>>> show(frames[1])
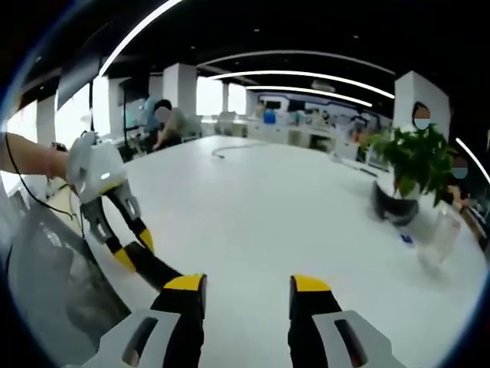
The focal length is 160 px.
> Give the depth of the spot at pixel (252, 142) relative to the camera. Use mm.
1056
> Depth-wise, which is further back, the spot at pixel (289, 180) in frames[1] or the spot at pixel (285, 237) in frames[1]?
spot at pixel (289, 180) in frames[1]
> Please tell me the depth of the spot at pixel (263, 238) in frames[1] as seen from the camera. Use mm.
291
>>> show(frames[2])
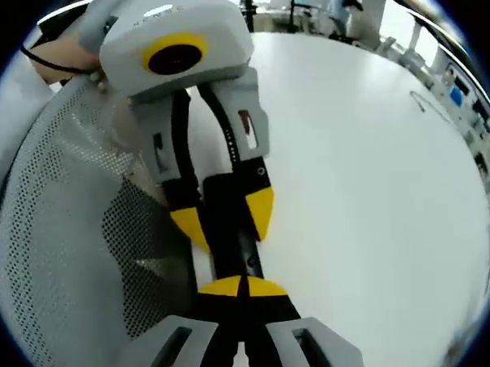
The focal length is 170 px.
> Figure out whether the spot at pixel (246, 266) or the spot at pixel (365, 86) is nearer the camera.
spot at pixel (246, 266)
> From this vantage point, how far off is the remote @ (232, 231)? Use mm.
140
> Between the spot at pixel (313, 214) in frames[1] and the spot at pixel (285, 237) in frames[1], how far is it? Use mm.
116
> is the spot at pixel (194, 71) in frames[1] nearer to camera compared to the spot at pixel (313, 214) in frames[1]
Nope.
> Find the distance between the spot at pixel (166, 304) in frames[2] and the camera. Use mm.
123
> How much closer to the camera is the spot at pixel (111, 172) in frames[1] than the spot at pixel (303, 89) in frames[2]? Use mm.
121
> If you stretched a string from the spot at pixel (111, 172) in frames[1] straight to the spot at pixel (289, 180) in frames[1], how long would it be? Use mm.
495
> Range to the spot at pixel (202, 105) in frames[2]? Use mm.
238
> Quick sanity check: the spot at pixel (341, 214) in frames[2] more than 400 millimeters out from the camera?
Nope.
